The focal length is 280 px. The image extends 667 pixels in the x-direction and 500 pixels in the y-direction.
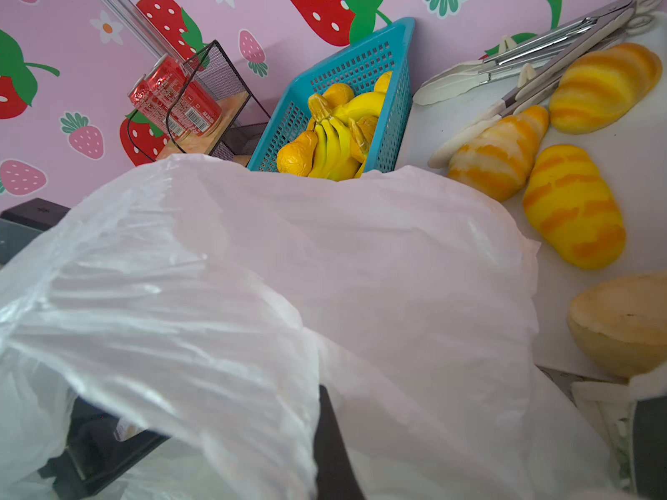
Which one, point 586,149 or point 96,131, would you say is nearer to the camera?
point 586,149

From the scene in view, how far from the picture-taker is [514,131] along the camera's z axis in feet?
1.015

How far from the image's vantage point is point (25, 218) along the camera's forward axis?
0.114m

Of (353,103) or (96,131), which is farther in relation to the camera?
(96,131)

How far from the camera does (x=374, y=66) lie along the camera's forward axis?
477mm

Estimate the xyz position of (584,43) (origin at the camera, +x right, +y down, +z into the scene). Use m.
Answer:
(0.272, -0.211, 0.323)

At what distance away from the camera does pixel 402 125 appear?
43.0 centimetres

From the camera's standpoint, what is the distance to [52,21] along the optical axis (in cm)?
52.5

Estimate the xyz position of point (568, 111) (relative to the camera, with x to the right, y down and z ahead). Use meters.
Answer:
(0.240, -0.134, 0.304)

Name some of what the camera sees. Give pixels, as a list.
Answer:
- white tray [653,173]

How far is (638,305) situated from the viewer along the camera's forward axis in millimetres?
192

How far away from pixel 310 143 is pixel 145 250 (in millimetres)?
432

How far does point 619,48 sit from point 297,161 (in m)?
0.381

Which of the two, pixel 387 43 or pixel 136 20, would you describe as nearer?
pixel 387 43

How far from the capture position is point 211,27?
57.7 centimetres

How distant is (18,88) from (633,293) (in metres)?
0.935

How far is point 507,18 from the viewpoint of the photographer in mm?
377

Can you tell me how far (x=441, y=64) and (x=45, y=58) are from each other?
0.774 meters
